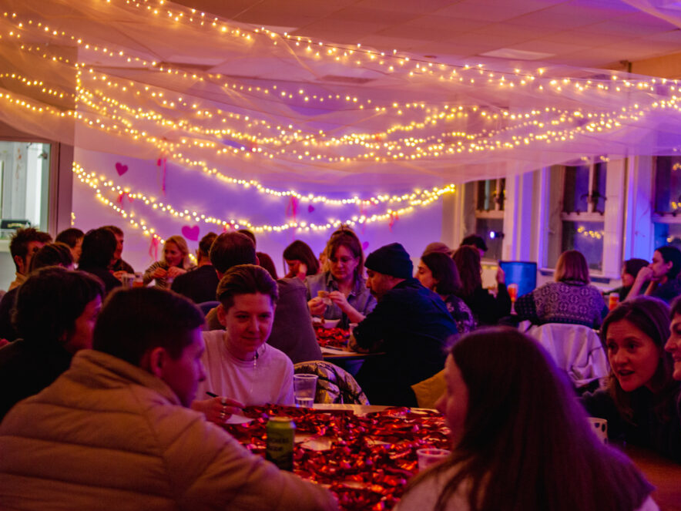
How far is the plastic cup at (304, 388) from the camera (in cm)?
284.4
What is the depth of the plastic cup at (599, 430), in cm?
217.4
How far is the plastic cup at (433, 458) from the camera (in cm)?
198.4
